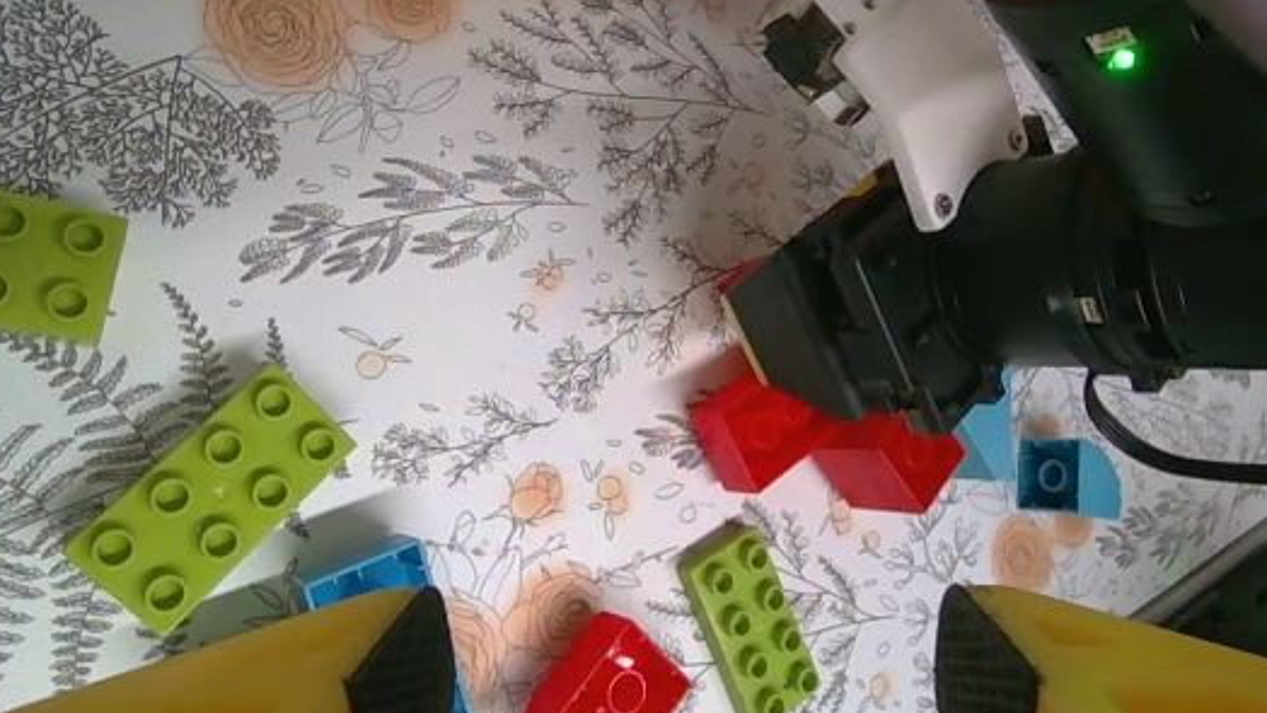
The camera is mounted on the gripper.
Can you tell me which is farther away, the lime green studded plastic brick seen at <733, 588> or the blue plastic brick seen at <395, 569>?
It would be the lime green studded plastic brick.
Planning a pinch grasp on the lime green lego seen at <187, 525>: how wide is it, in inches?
About 1.2 in across.
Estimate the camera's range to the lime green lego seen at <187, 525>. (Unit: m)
Approximately 0.228 m.
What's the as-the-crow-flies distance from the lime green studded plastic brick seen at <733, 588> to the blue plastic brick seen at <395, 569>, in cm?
Approximately 11.6 cm.
